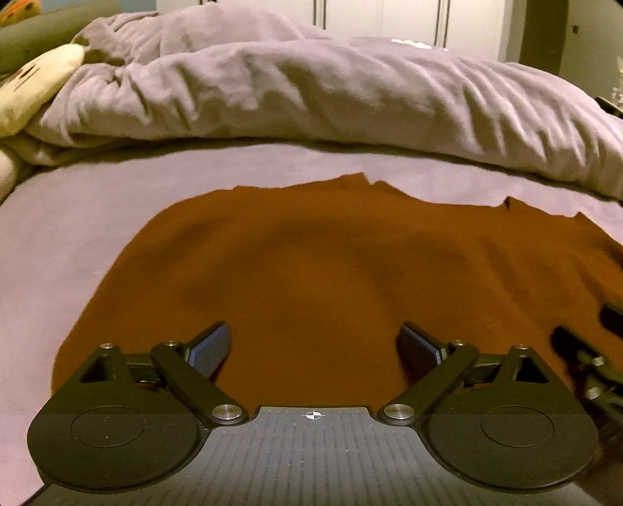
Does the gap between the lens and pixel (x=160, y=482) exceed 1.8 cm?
yep
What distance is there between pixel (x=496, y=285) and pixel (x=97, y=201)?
41.4 cm or so.
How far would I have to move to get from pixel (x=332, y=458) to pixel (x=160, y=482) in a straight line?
I'd say 3.4 cm.
